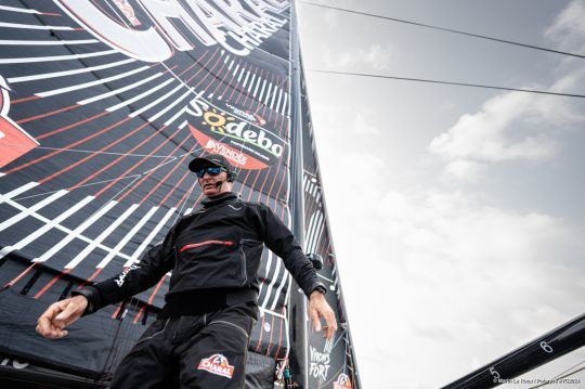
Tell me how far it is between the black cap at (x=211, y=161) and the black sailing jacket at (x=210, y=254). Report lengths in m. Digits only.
0.50
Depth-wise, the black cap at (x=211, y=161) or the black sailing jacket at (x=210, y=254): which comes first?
black sailing jacket
